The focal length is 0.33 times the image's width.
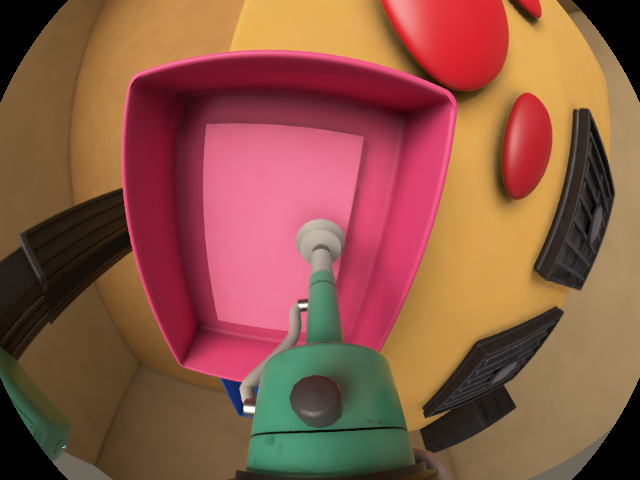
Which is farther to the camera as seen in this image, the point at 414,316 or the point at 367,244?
the point at 414,316

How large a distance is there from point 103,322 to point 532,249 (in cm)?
297.8

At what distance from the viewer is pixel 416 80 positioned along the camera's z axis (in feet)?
0.33

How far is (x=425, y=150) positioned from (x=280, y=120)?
13.8cm

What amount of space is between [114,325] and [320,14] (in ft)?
9.42

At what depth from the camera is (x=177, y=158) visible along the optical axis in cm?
18.6

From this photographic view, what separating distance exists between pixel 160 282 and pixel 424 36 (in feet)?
1.24

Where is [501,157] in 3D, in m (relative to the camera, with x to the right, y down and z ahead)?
(0.236, -0.107, 0.186)

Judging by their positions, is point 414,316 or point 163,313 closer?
point 163,313

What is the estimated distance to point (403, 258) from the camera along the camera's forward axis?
6.94 inches

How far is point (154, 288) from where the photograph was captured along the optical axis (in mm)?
172

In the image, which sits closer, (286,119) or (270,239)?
(286,119)

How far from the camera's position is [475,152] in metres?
0.20

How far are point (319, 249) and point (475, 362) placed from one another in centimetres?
50.2

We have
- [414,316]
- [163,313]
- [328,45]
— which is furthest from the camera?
[414,316]

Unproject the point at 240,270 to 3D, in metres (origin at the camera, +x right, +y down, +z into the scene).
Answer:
(-0.094, 0.036, 0.235)

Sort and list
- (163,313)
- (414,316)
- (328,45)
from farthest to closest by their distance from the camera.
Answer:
(414,316)
(163,313)
(328,45)

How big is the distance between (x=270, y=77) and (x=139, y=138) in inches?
4.94

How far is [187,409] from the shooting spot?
4.797 ft

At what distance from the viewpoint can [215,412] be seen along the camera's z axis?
1557 mm

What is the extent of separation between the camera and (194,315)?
0.27 metres

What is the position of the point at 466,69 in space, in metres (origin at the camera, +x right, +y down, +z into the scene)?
(0.152, -0.177, 0.127)

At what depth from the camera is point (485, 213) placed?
9.29 inches
